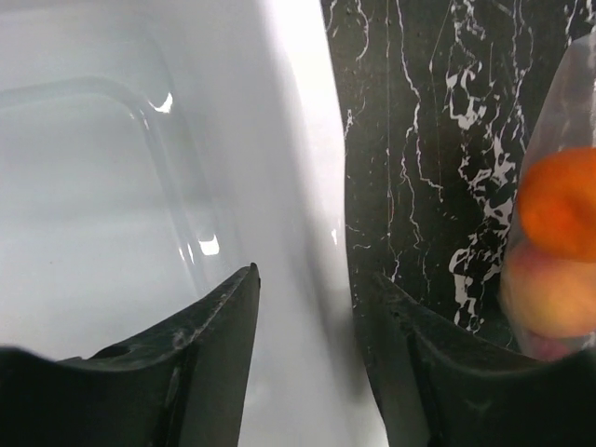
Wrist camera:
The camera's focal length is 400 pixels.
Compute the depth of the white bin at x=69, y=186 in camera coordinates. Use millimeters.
Approximately 224 mm.
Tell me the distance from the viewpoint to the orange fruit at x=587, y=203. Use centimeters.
Approximately 22 cm.
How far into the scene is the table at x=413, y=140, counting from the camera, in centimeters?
Approximately 27 cm.
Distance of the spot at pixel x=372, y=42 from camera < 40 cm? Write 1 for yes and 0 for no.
1
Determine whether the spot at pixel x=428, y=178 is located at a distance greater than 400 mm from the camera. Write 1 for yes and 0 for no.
0
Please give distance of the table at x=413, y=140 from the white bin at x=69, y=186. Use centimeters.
Approximately 21 cm.
